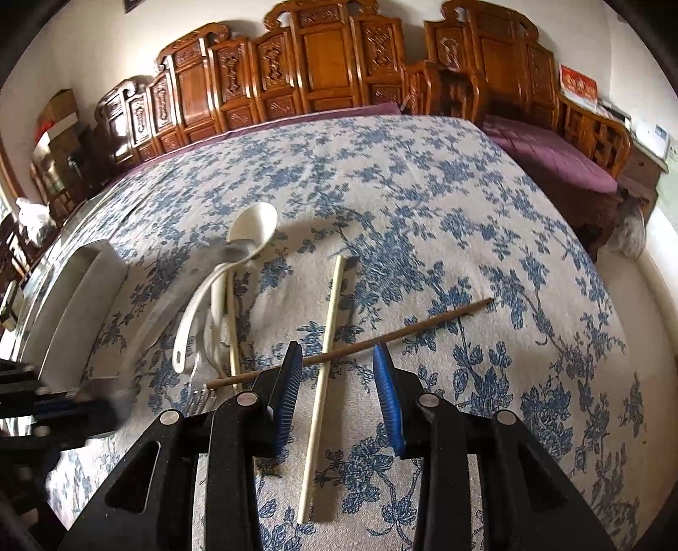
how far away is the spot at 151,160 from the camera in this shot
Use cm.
114.6 cm
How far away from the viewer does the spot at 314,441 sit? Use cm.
12.9 cm
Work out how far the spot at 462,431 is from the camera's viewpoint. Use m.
0.062 m
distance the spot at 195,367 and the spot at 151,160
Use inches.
64.5 in
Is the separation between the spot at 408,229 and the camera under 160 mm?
no
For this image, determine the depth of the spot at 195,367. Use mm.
169 mm
